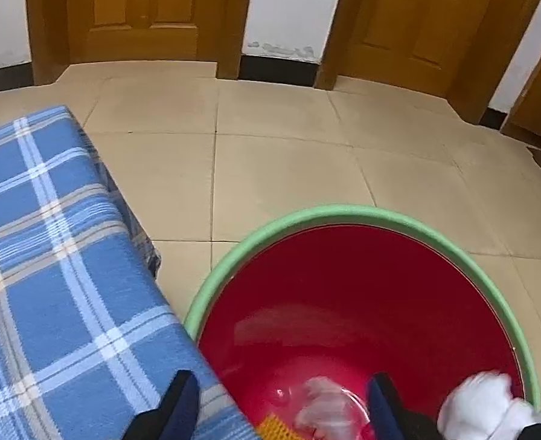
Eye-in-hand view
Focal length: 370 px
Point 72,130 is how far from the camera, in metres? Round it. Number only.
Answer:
0.3
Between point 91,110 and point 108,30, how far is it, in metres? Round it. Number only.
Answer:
0.5
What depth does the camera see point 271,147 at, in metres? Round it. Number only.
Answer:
1.3
